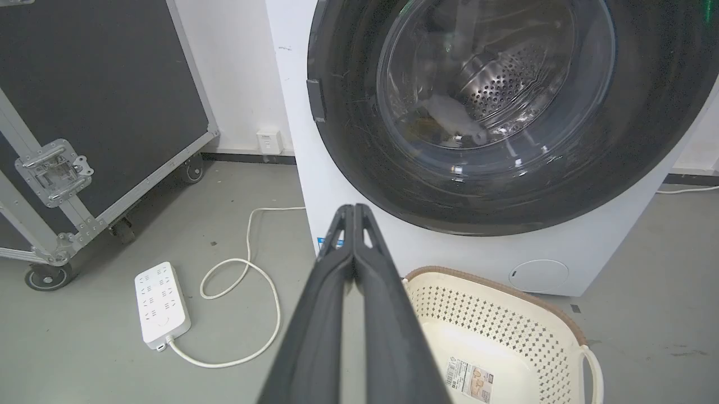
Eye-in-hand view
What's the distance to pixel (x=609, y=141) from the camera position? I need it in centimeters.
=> That's 35.0 cm.
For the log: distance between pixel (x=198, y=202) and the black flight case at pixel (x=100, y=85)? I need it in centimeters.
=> I'd say 47.8 cm.
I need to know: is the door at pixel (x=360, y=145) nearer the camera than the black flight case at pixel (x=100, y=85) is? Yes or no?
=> yes
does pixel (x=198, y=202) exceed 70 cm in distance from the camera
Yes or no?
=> yes
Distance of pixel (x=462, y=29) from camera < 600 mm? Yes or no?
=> yes
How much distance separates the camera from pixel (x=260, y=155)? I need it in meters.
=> It's 1.231 m away.
